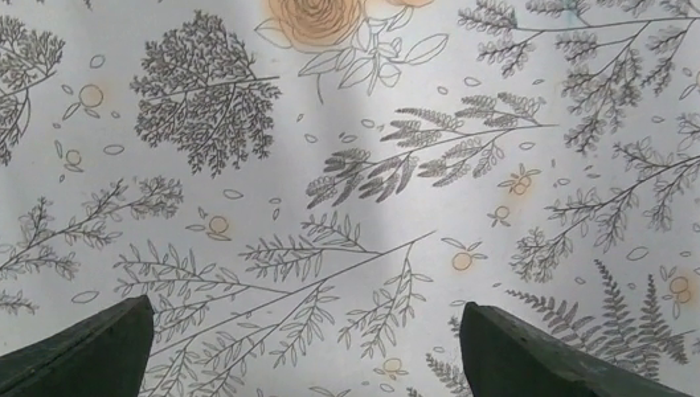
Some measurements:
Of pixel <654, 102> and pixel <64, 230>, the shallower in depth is pixel <64, 230>.
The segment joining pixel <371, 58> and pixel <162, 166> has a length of 9.7 centimeters.
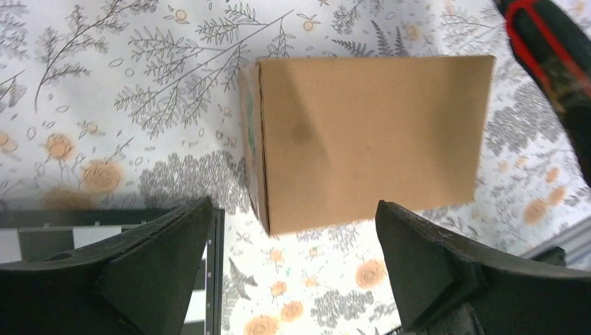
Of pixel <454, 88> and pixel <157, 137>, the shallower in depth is pixel <454, 88>.
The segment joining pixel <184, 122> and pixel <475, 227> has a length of 38.5 centimeters.
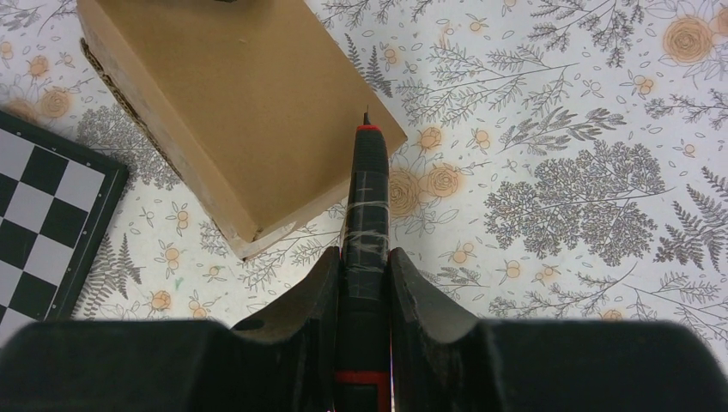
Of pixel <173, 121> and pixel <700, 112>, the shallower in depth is pixel <173, 121>.
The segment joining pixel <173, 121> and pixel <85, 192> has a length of 20.0 centimeters.
